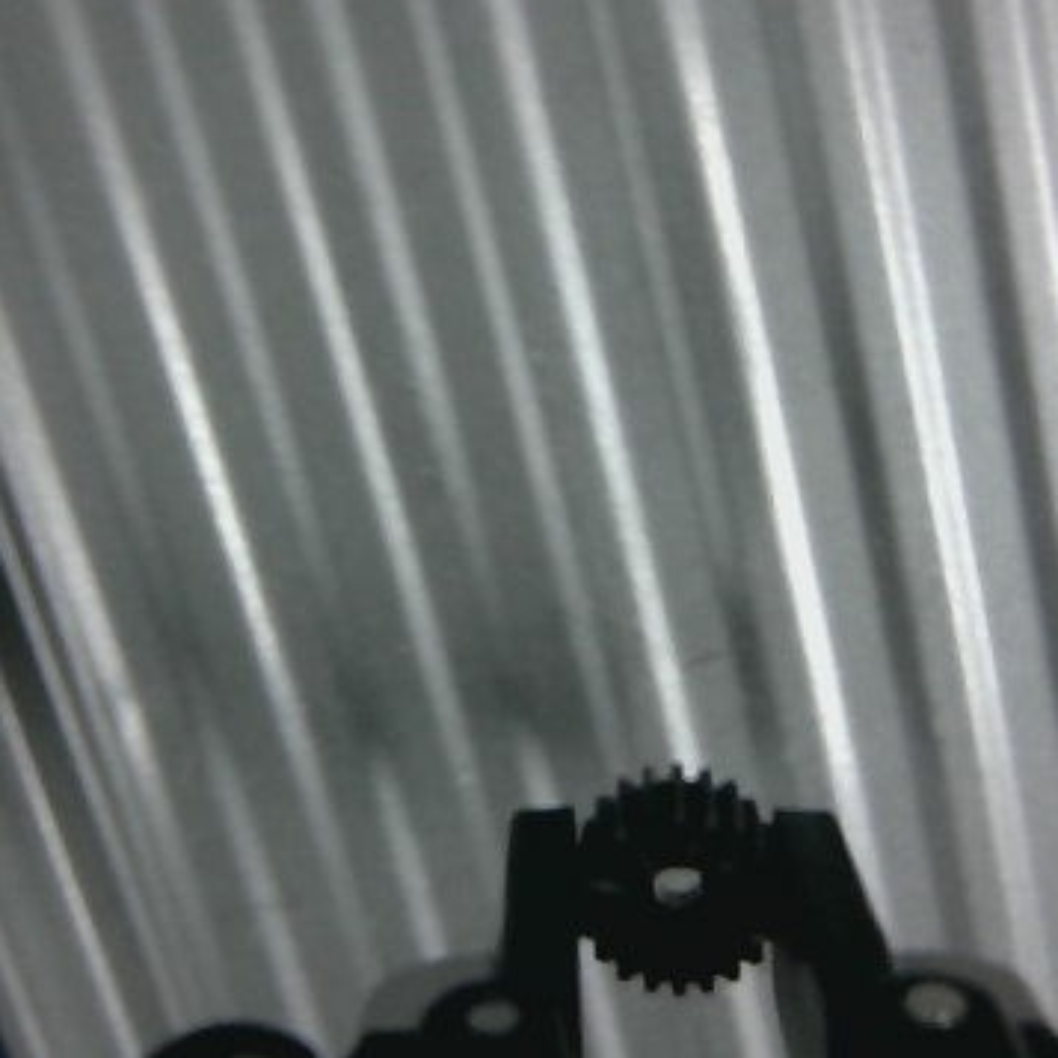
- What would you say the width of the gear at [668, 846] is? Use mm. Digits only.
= 19
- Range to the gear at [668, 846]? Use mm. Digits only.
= 148
